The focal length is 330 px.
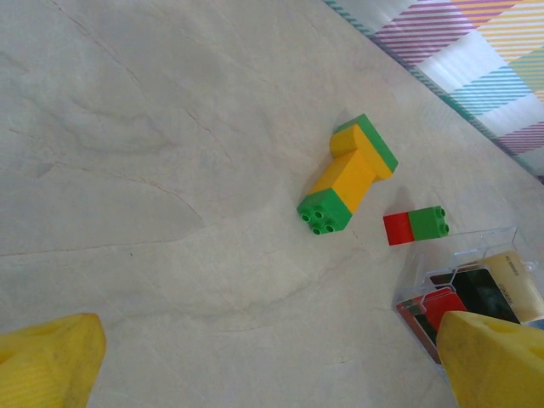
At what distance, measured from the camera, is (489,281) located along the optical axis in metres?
0.313

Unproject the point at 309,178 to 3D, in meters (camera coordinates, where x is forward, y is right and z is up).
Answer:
(0.308, 0.039, 0.024)

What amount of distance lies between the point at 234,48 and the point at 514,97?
1.557 ft

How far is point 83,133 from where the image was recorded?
0.674 ft

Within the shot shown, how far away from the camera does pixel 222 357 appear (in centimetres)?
22.7

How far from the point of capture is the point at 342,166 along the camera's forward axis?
298 mm

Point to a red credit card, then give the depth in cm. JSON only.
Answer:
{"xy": [429, 310], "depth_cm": 32.3}

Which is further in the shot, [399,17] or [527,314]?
[399,17]

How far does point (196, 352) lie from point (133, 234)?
0.287 feet

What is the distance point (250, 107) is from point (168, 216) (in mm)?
121

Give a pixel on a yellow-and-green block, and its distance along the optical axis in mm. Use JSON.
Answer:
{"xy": [348, 174], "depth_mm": 293}

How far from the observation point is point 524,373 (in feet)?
0.210

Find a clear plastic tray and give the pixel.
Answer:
(416, 281)

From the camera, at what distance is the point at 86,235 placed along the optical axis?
7.68 inches

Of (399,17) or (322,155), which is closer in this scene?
(322,155)

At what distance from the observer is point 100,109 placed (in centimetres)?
21.4

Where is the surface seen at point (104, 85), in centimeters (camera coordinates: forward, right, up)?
(21.9, -10.7, 7.9)

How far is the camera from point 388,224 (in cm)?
35.6

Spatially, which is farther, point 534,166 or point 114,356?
point 534,166

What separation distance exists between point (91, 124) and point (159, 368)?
0.158 meters
